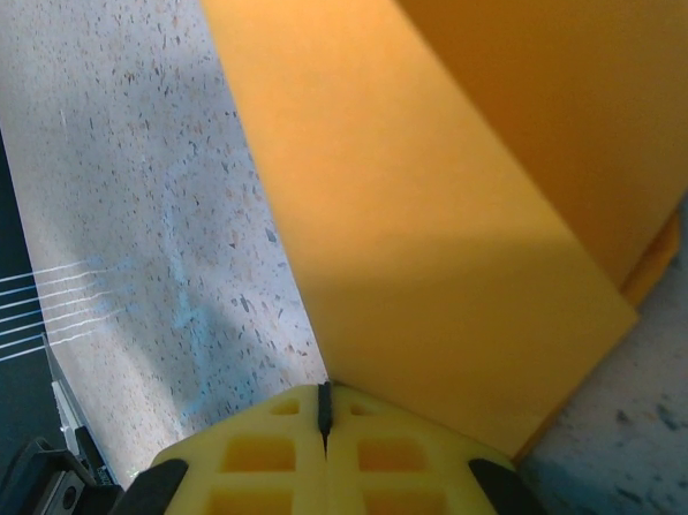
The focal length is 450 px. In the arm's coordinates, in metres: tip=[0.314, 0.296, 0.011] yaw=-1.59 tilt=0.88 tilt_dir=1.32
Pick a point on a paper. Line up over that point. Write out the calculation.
Paper: at (435, 192)
Where the gripper would land: (344, 401)
Error right in the image ≈ 0.022 m
Error up in the image ≈ 0.048 m
Image right, in the arm's axes = (cos(yaw), sin(yaw)) = (cos(-1.59), sin(-1.59)) = (-0.019, -1.000)
Image up, in the arm's axes = (-sin(yaw), cos(yaw)) = (1.000, -0.019)
Move = error right × image right + error up × image up = 0.022 × (-0.019, -1.000) + 0.048 × (1.000, -0.019) = (0.048, -0.023) m
New position = tip + move = (0.314, 0.296) + (0.048, -0.023) = (0.362, 0.273) m
Distance to move = √(0.048² + (-0.023)²) = 0.053 m
Lined up to begin with (within 0.02 m)? 0.053 ≥ 0.02, so no
